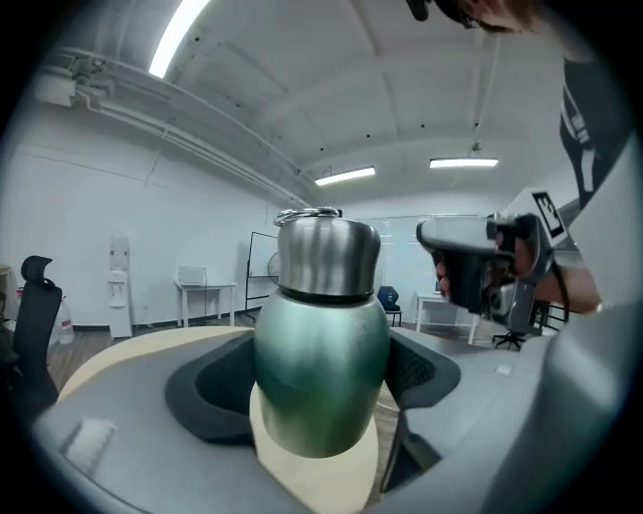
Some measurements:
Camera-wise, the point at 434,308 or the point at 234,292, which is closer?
The point at 234,292.
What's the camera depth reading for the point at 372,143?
253 cm.
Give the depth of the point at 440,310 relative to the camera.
264 cm.
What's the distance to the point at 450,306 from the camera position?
254 cm.
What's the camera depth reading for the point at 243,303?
287 cm.
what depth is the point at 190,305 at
197 cm.
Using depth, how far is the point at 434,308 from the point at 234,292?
389 cm.
